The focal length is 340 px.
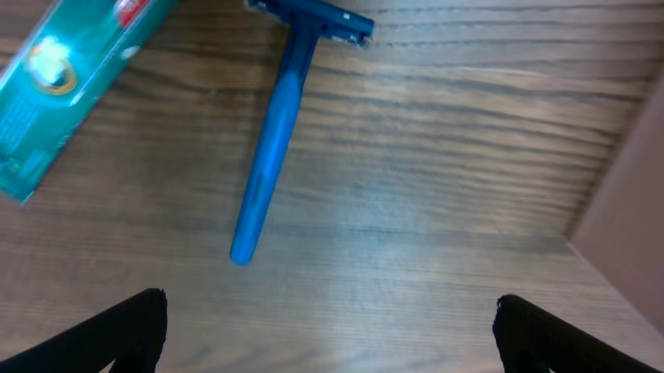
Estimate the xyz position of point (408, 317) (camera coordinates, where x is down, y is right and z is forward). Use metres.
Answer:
(0.071, 0.041, 0.184)

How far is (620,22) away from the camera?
0.372 feet

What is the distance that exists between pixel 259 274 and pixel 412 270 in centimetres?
7.7

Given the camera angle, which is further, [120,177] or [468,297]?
[468,297]

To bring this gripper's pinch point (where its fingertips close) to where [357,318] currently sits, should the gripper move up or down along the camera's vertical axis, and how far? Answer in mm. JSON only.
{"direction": "down", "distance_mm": 38}

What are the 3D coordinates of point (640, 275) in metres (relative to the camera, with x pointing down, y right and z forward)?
(0.031, 0.111, 0.120)

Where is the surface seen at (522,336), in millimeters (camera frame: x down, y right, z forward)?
(37, 47, 82)

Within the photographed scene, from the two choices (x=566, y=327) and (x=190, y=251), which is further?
(x=190, y=251)

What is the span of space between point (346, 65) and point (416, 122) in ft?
0.115

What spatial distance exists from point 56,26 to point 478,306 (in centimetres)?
21.1

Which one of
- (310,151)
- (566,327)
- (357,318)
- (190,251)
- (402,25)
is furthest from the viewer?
(357,318)

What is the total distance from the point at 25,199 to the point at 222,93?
0.100 metres

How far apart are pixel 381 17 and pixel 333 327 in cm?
15.7

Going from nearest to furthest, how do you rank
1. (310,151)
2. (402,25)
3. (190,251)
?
(402,25) < (310,151) < (190,251)

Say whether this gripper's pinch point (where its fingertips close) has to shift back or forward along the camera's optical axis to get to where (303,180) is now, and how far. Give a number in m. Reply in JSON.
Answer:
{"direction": "forward", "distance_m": 0.049}

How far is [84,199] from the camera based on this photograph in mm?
150

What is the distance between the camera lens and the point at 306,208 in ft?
0.496

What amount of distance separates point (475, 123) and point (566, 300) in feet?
0.386

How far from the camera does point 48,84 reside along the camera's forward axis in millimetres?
110

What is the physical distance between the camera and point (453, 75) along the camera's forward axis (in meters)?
0.122

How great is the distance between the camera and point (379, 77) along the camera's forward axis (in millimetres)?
123

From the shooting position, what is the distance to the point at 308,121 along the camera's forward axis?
5.19 inches

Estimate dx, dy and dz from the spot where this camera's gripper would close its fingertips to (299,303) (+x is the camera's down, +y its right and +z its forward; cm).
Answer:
(2.8, -1.7, 8.5)

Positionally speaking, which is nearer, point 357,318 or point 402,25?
point 402,25

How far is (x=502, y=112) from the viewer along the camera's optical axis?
0.129m

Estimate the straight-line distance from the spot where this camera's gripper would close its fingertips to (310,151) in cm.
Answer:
6.5

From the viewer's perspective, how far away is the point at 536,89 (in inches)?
4.90
